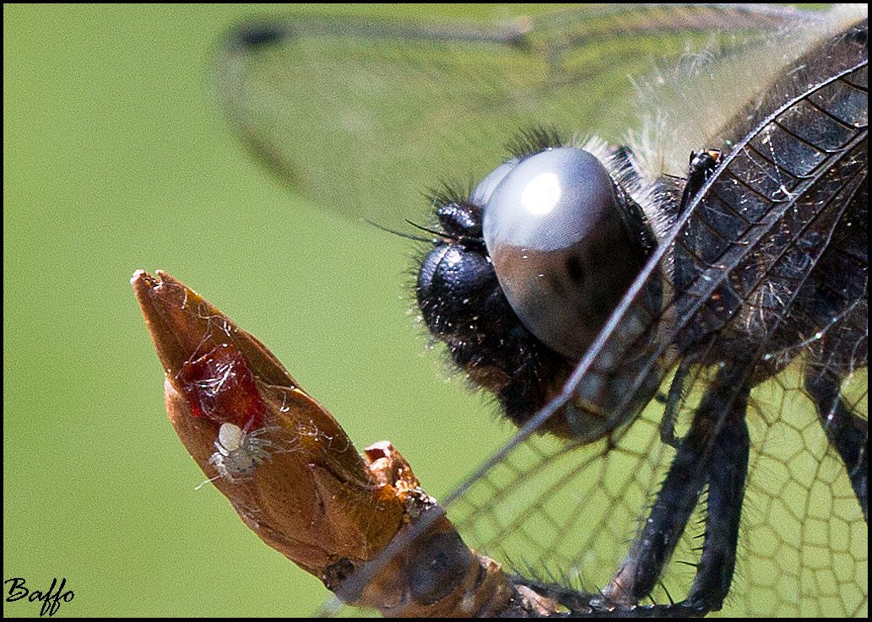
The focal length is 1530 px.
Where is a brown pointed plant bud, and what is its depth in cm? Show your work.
Pixel: (309, 473)
Edge pixels: (131, 281), (538, 613)
Size in the image = √((538 − 131)² + (613 − 281)²) = 525 px
Real size ≈ 1.0 cm
Distance = focal length × real size / size in the image = 1530 × 1.0 / 525 = 2.9 cm
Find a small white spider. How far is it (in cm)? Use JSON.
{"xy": [239, 451], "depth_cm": 2.9}
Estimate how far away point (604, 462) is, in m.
0.029
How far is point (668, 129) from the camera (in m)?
0.036
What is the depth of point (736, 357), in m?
0.031
